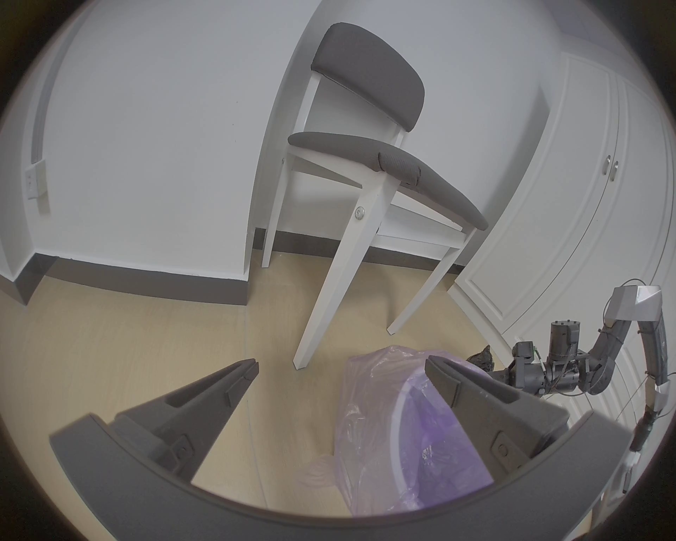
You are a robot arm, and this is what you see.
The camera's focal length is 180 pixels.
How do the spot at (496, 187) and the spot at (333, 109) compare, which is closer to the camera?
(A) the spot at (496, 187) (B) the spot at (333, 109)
(B) the spot at (333, 109)

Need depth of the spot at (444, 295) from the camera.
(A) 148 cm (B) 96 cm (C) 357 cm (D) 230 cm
(B) 96 cm

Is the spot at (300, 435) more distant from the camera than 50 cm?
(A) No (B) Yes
(A) No

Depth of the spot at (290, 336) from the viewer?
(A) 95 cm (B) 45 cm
(B) 45 cm

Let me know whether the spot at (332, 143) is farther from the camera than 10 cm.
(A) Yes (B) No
(A) Yes

